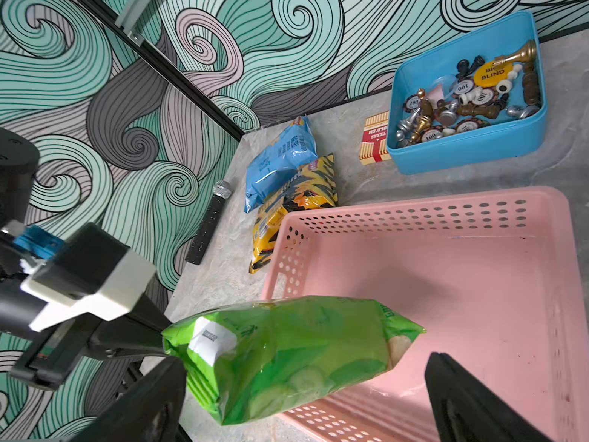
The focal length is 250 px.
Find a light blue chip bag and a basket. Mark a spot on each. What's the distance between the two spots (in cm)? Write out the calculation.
Light blue chip bag: at (290, 151), depth ≈ 51.9 cm
Basket: at (468, 261), depth ≈ 30.7 cm
Offset in the image plane ≈ 28.7 cm
Depth offset = 51.9 - 30.7 = 21.2 cm
Distance = sqrt(offset in the image plane^2 + depth offset^2) = sqrt(28.7^2 + 21.2^2) = 35.7 cm
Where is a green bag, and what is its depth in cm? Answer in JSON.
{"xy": [267, 356], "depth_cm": 15.7}
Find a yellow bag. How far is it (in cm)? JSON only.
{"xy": [307, 191], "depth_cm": 42.3}
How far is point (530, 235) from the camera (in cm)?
27.9
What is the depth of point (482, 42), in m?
0.388
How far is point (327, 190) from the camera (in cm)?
41.9
